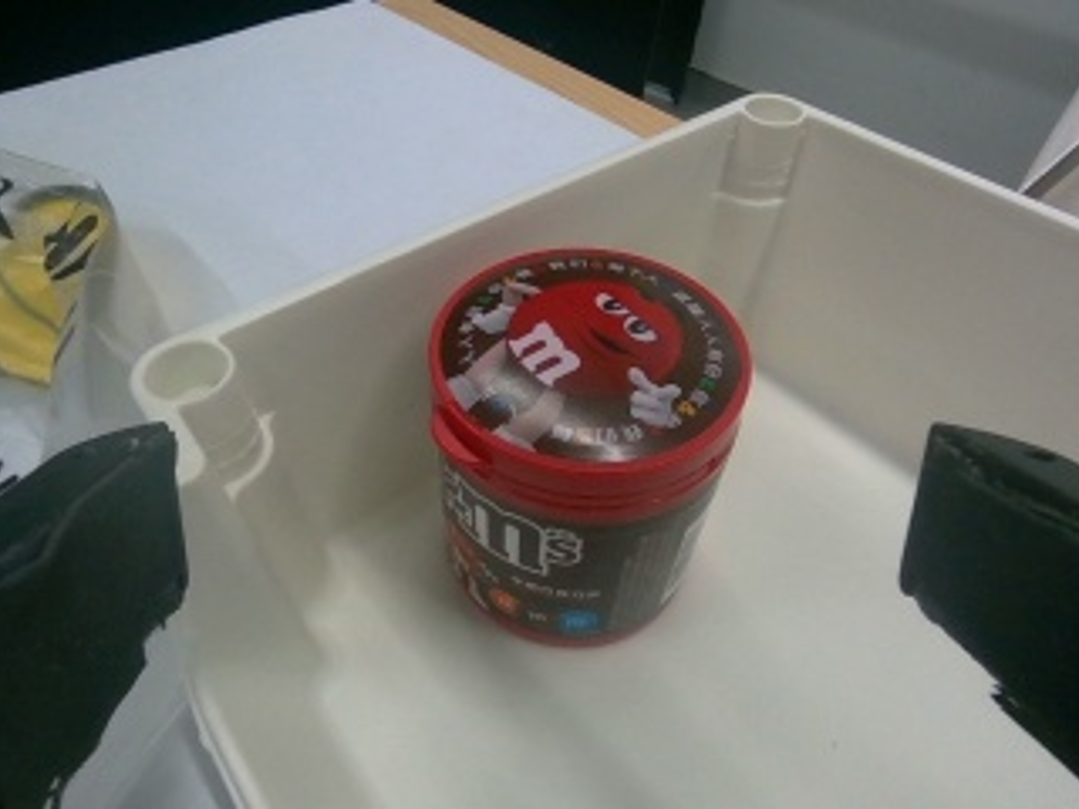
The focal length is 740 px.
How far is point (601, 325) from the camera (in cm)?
14.7
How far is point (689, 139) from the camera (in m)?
0.20
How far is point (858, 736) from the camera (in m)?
0.17
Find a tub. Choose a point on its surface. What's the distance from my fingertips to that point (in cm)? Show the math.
Where the fingertips would meet: at (535, 446), depth ≈ 11.2 cm
Tub: at (591, 443), depth ≈ 13.0 cm
Forward = object depth - fingertip depth = 13.0 - 11.2 = 1.8 cm
Right of the fingertips ≈ 1.1 cm
Down from the fingertips ≈ 0.0 cm
Distance = sqrt(forward^2 + right^2 + down^2) = sqrt(1.8^2 + 1.1^2 + 0.0^2) = 2.1 cm
